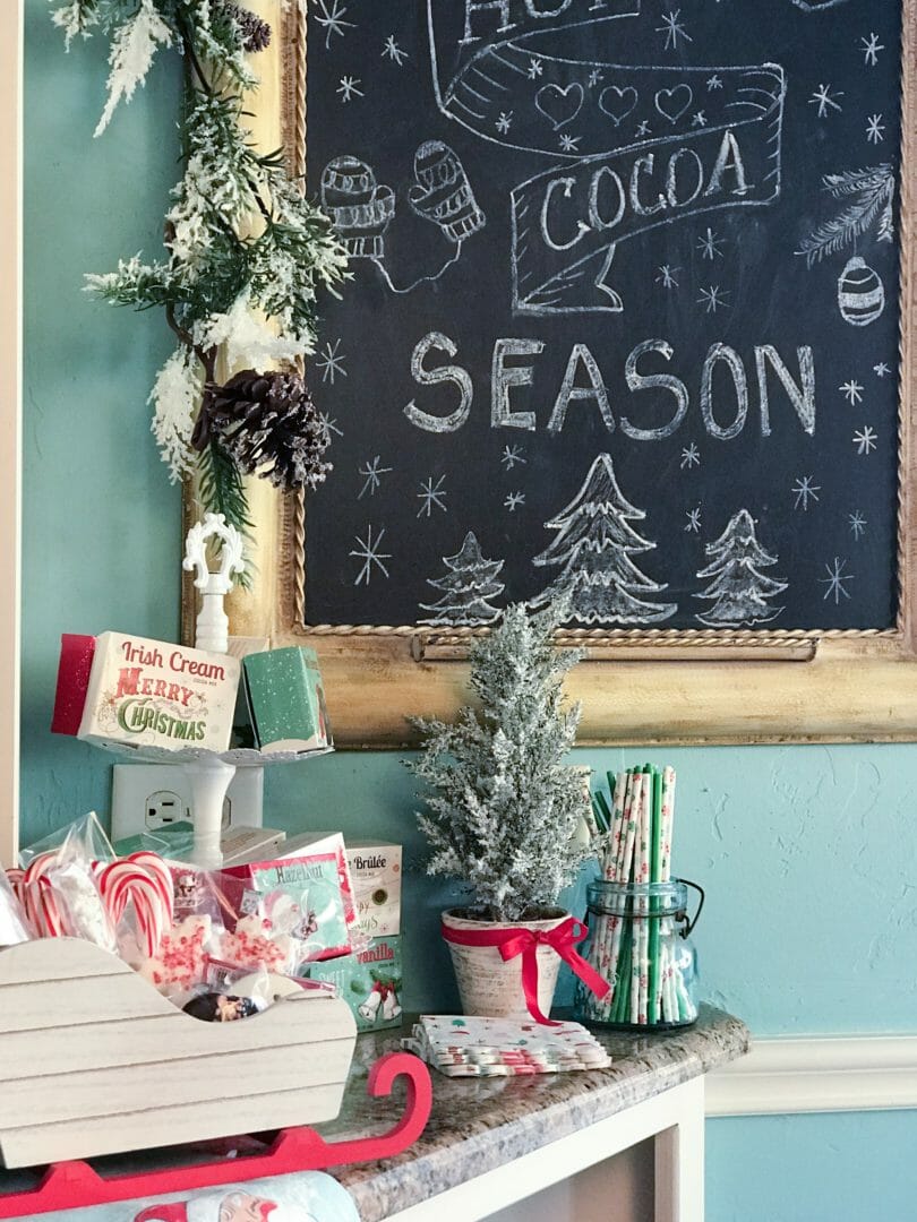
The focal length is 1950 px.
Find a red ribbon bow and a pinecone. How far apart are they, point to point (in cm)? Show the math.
Red ribbon bow: at (530, 955), depth ≈ 153.3 cm
Pinecone: at (268, 428), depth ≈ 151.7 cm
Offset in the image plane ≈ 46.0 cm
Depth offset = 153.3 - 151.7 = 1.6 cm
Distance = sqrt(offset in the image plane^2 + depth offset^2) = sqrt(46.0^2 + 1.6^2) = 46.0 cm
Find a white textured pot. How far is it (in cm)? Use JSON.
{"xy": [498, 972], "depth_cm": 154.6}
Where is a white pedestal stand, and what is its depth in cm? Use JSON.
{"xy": [214, 640], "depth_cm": 150.1}
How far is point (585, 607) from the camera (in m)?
1.697
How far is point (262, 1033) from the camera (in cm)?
122.8
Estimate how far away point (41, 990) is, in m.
1.170
